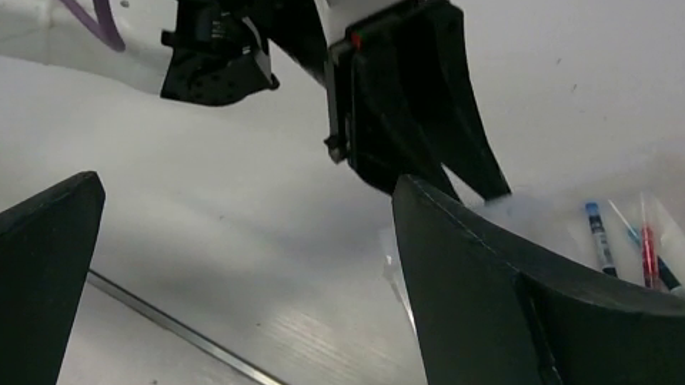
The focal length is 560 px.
What's the camera's distance to the blue pen near <594, 218> in millimetres? Roughly is fine.
466
How far sideways must you move the gripper to be aligned with the blue pen near <594, 218> in millimetres? Roughly is fine. Positive means right.
+280
